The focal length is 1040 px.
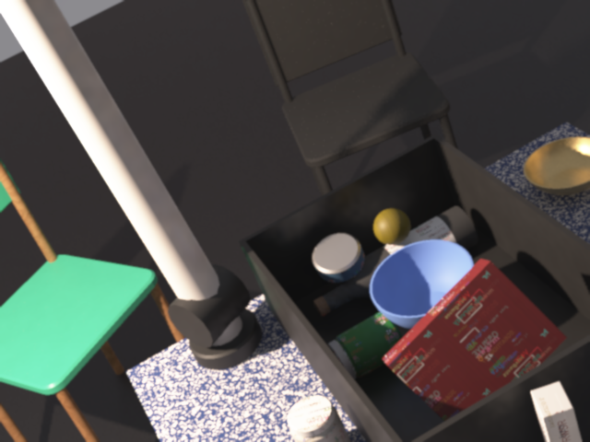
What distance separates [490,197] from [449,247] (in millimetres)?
125

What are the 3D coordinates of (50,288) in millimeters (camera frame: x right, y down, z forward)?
(-668, 185, 2845)

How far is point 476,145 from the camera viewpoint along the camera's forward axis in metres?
3.554

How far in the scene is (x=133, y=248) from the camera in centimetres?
375.7

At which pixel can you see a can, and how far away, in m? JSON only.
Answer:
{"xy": [338, 258], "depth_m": 1.760}

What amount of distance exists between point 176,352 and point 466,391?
0.623 m

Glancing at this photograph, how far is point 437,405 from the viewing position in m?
1.450

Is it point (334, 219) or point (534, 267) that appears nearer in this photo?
point (534, 267)

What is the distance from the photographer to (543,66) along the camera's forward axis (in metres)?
3.813

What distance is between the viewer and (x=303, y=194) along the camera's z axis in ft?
12.021

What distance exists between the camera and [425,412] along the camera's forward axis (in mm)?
1563

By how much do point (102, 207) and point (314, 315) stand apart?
2.382 meters

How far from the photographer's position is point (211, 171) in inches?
157.80

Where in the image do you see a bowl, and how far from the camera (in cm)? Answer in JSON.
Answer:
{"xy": [560, 167], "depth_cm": 192.7}

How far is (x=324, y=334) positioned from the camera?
1.778m

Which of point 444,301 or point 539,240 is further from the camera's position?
point 539,240

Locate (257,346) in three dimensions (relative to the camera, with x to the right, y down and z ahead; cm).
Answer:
(-6.5, 21.8, 180.9)

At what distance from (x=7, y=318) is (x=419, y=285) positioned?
4.830 ft

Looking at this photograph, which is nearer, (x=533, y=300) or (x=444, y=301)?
(x=444, y=301)
